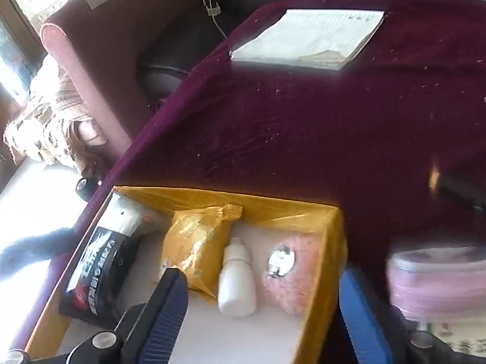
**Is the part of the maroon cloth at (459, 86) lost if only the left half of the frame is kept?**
yes

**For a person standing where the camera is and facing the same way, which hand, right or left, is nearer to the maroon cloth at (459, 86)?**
right

